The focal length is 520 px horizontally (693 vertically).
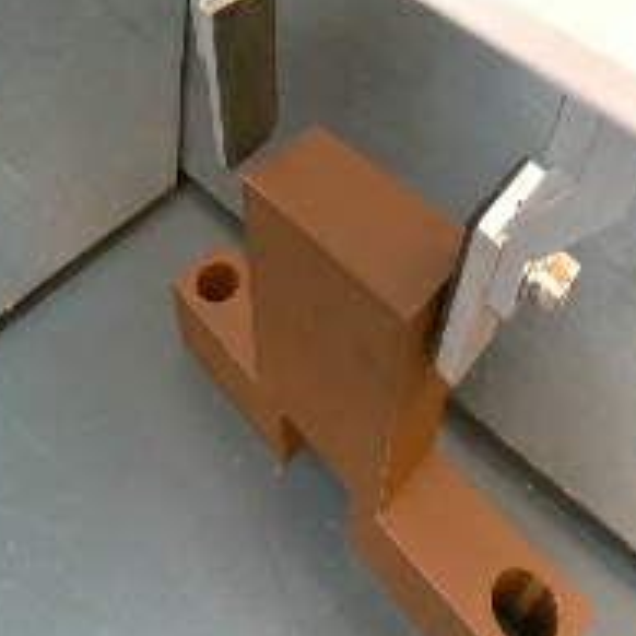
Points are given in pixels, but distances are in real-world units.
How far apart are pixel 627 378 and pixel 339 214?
0.413 feet

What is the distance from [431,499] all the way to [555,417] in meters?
0.063

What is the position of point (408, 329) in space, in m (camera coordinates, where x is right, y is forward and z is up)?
(0.021, 0.118, -0.002)

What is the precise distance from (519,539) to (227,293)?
0.480 ft

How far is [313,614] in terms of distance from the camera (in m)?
0.180

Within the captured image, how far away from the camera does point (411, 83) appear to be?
238 millimetres

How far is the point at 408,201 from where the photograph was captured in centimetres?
13.8

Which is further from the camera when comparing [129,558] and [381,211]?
[129,558]

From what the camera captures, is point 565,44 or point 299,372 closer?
point 565,44

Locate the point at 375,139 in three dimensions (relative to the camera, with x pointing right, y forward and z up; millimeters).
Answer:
(27, 246, 63)

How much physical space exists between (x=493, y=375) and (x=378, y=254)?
0.104m

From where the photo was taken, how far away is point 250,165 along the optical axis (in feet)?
0.913

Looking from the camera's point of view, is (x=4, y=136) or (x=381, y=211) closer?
(x=381, y=211)

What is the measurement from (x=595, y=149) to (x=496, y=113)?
139mm

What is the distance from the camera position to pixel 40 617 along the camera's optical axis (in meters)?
0.177

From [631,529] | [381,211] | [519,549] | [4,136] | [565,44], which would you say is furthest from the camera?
[4,136]

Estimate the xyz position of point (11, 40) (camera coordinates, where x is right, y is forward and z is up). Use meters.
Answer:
(-0.153, 0.253, 0.104)

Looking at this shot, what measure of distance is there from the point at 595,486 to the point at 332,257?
5.16 inches

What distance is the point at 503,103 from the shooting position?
0.218 meters

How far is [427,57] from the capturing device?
23.6 centimetres

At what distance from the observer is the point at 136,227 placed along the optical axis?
0.291 meters

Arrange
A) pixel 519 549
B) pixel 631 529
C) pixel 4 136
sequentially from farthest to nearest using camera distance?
pixel 4 136
pixel 631 529
pixel 519 549

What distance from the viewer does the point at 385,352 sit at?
12.8 cm
